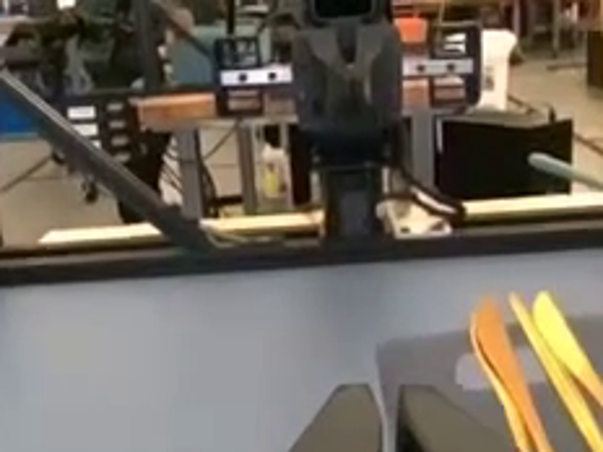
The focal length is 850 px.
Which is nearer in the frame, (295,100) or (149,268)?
(295,100)

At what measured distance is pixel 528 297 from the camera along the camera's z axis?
0.646 meters

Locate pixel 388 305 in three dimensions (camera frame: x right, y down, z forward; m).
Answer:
(0.067, 0.062, 0.655)

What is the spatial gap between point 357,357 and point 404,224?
0.808 ft

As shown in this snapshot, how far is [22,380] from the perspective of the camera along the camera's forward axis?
0.576m

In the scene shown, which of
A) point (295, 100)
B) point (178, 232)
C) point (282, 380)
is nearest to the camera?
point (282, 380)

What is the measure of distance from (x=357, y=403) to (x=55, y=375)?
1.716 ft

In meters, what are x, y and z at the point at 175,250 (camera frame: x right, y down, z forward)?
(-0.115, 0.023, 0.778)

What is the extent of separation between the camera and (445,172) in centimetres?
248.2

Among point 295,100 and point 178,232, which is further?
point 178,232

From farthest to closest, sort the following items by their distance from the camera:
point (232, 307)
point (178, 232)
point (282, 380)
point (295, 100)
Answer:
point (178, 232)
point (232, 307)
point (295, 100)
point (282, 380)

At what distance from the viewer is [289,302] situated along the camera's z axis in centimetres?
68.1

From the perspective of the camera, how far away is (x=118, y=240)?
0.831 metres

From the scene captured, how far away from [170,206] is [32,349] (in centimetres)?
19.0

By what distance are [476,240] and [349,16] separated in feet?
0.835

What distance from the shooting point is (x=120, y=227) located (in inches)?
34.30

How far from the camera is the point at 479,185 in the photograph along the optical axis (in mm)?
2535

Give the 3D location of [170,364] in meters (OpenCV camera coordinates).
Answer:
(-0.091, 0.097, 0.585)

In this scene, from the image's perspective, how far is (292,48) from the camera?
1.995 ft

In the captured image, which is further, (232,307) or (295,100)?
(232,307)

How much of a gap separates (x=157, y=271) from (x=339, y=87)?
11.88 inches

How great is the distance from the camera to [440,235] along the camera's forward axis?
2.490 feet
